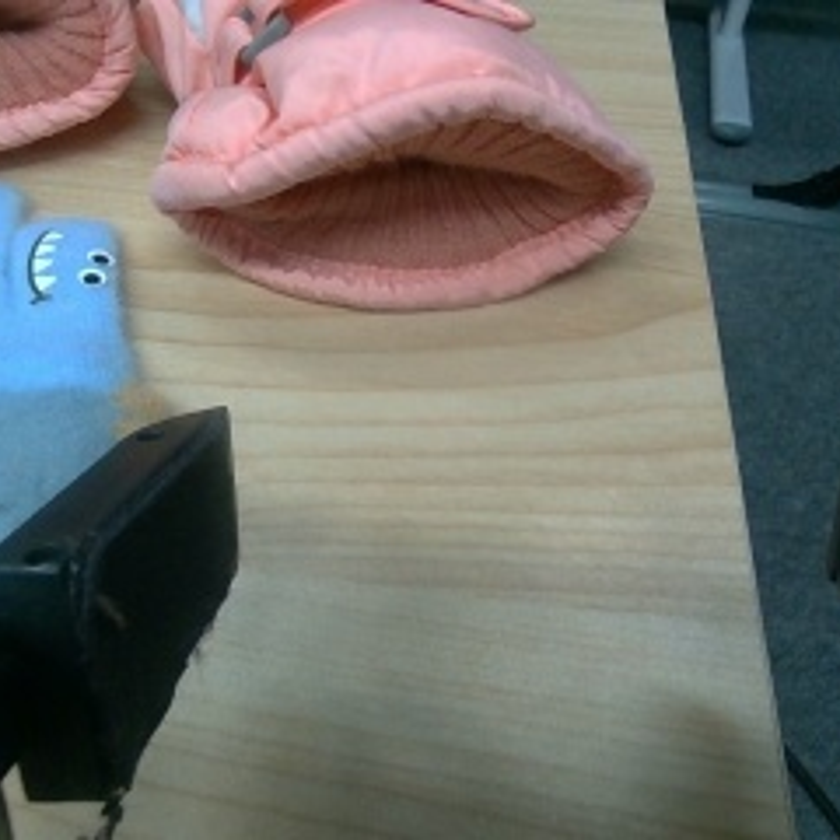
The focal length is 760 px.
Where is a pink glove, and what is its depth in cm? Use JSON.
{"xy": [411, 103], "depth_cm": 13.2}
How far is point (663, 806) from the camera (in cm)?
10.6
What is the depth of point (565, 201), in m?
0.167
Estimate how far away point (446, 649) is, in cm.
11.9
